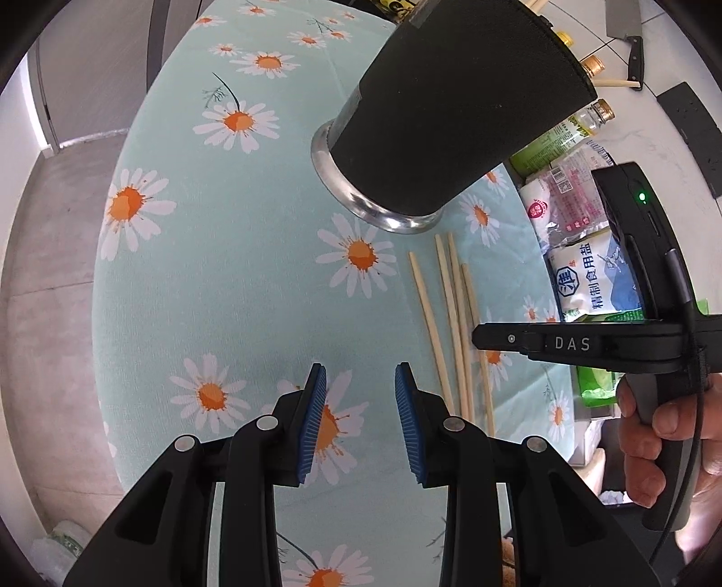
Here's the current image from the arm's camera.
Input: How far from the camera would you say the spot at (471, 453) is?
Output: I'd say 6.3 centimeters.
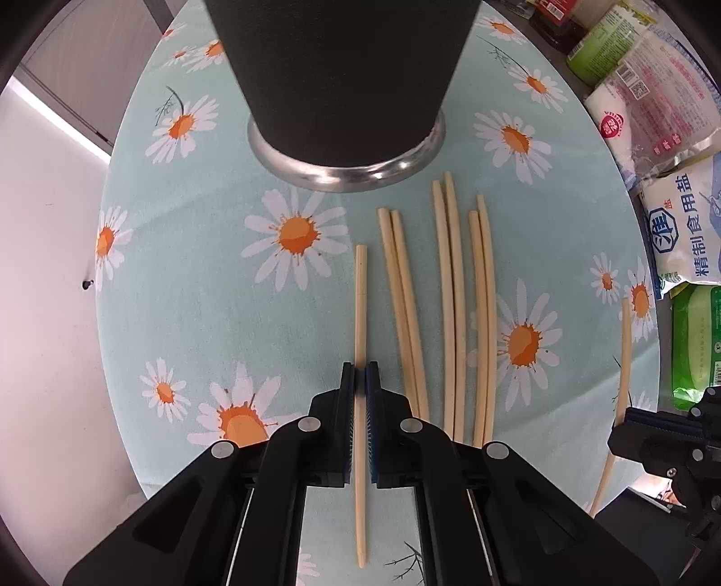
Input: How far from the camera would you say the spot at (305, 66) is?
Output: I'd say 6.3 centimeters.
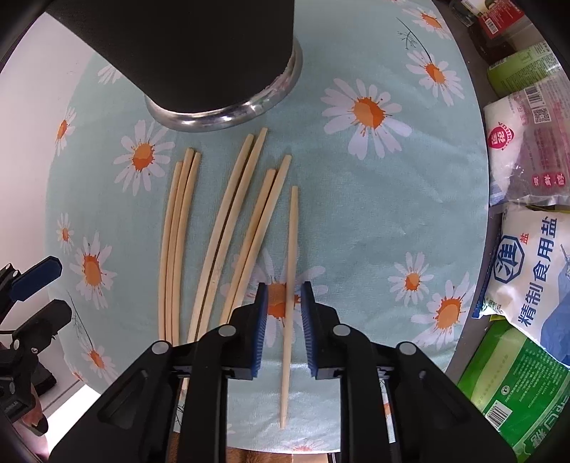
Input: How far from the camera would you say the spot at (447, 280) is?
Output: I'd say 12.7 centimeters.
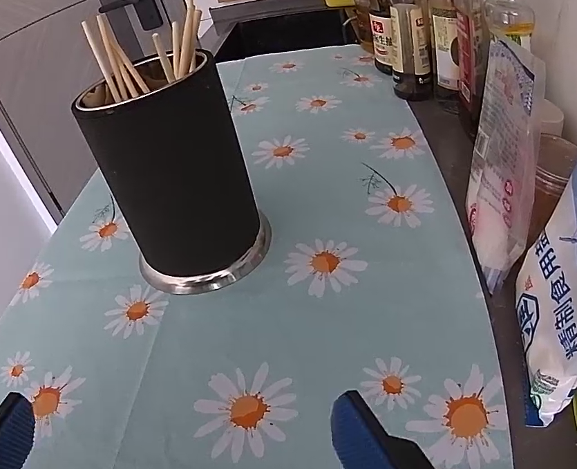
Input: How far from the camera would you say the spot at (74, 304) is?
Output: I'd say 33.7 centimeters.
